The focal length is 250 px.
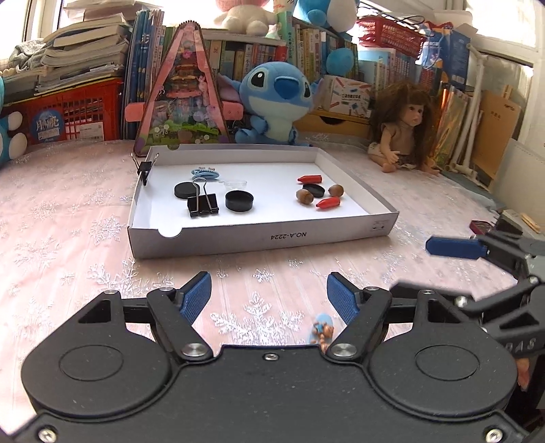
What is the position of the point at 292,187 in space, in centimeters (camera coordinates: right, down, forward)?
(3.2, -4.1, 37.2)

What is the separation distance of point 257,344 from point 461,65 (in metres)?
0.965

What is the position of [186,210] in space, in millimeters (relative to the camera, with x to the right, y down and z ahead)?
(-96, -5, 280)

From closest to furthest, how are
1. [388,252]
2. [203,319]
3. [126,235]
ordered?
[203,319], [126,235], [388,252]

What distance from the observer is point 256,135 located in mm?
455

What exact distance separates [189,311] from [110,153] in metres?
0.424

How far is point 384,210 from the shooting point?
0.310m

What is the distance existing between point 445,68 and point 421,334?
0.905 metres

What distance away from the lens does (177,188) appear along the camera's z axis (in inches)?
11.94

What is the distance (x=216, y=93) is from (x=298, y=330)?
0.382 metres

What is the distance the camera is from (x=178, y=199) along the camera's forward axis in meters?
0.295

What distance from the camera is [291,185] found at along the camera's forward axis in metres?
0.377

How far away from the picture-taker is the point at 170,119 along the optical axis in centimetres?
40.6

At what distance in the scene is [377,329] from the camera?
7.0 cm

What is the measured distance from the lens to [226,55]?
1.615 feet

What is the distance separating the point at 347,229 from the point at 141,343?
242mm

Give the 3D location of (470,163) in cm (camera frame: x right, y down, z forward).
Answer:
(69.8, -18.1, 67.4)

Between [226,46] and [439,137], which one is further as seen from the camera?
[439,137]

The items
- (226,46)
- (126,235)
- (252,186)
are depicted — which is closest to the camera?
(126,235)

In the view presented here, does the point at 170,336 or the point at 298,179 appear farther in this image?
the point at 298,179

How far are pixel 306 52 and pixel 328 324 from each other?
0.619 meters

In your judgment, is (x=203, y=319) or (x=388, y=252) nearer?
(x=203, y=319)

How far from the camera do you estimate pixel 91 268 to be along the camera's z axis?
0.181 m
